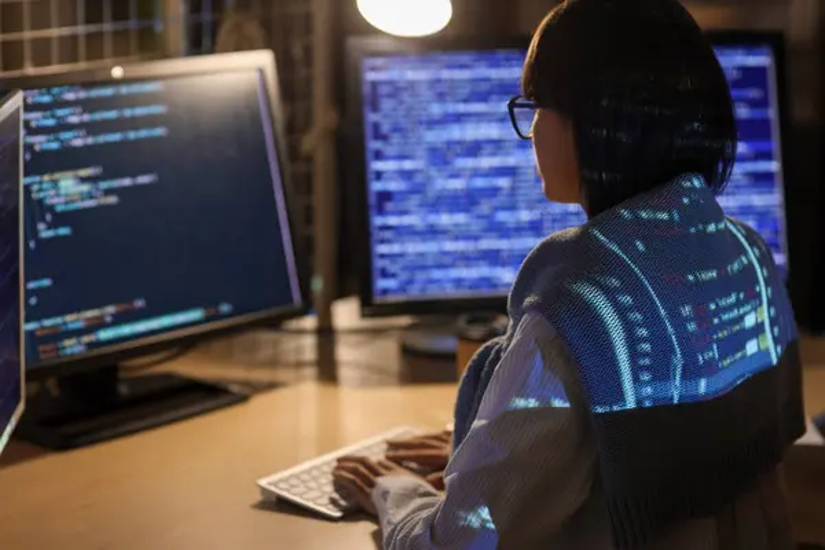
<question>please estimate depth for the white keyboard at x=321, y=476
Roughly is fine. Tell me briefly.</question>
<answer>2.0 m from the camera.</answer>
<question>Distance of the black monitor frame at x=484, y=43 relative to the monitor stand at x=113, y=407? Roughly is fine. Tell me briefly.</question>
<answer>approx 0.6 m</answer>
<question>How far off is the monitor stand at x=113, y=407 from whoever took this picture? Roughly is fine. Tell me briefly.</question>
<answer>Its depth is about 2.2 m.</answer>
